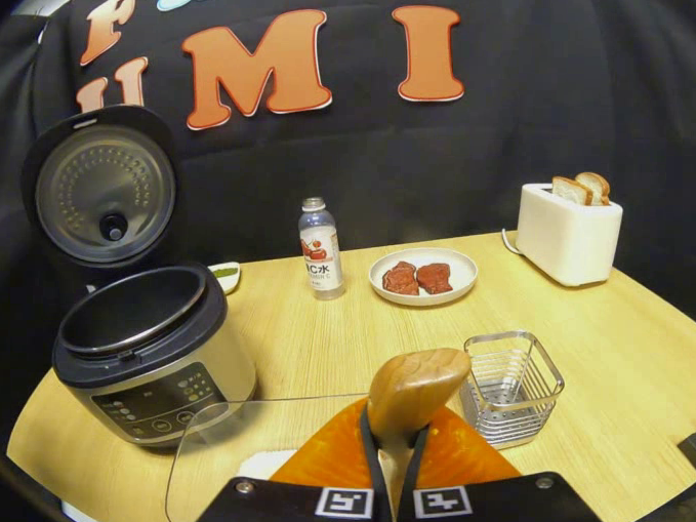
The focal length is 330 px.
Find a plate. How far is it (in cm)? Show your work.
Pixel: (425, 254)
Edge pixels: (369, 276), (476, 276)
Size in pixels = 476 − 369 = 107 px
True size ≈ 20.9 cm
Distance from the camera = focal length × true size / size in pixels = 330 × 20.9 / 107 = 64.5 cm
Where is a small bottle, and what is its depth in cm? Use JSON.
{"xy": [317, 227], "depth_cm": 54.3}
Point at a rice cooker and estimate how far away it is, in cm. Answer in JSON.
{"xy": [148, 355], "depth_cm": 21.8}
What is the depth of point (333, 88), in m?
0.662
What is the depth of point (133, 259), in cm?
35.1
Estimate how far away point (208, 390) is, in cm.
26.4
